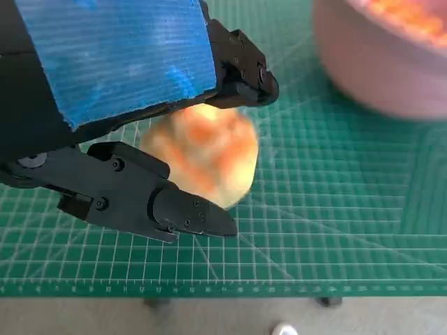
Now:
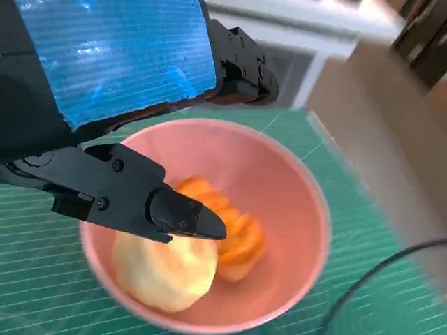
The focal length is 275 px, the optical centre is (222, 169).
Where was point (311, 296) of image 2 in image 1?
out of view
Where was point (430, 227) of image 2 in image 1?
out of view
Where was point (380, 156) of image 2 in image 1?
out of view
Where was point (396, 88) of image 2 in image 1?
out of view
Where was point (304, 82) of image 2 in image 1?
out of view
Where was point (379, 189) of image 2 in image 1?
out of view
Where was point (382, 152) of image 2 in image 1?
out of view
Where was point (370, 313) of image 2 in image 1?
out of view
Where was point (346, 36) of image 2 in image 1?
out of view
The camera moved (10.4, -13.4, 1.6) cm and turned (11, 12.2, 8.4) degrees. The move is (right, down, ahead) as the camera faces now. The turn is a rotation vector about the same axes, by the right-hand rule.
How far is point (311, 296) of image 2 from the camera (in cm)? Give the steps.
Match in image 1: out of view, so can't triangulate
Estimated depth ≈ 28.5 cm
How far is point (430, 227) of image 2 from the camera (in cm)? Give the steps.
Match in image 1: out of view, so can't triangulate
Estimated depth ≈ 131.0 cm
